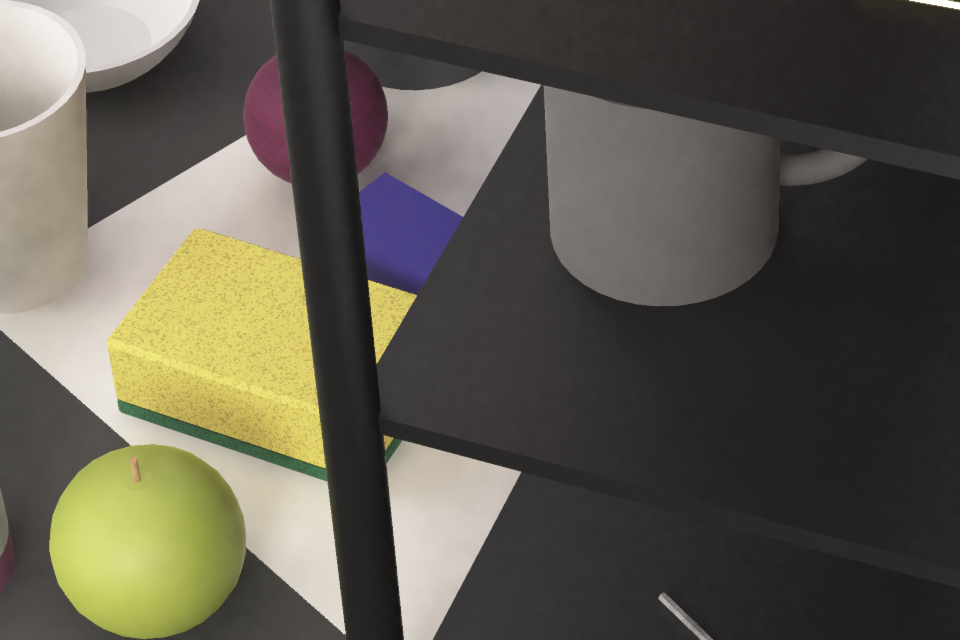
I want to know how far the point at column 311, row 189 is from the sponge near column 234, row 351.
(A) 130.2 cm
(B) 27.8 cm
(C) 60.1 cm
B
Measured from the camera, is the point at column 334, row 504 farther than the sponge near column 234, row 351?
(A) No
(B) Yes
A
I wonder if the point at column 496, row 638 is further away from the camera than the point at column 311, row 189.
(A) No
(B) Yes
B
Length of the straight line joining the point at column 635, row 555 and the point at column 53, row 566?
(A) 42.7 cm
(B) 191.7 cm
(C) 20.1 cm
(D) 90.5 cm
C
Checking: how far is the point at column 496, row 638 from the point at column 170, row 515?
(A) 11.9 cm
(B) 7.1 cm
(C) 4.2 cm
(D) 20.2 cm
A
